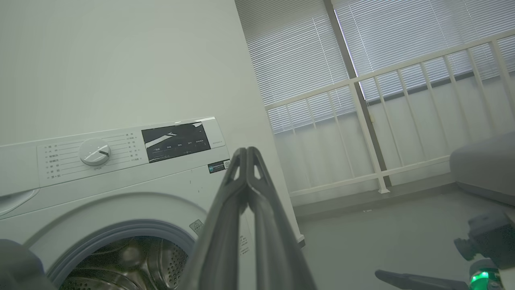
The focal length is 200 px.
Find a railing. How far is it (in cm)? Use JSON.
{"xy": [380, 173], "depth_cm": 172.9}
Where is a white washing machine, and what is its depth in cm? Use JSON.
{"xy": [101, 187], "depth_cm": 39.3}
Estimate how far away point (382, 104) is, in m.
1.721
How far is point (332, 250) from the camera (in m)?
1.168
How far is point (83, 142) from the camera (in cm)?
39.4
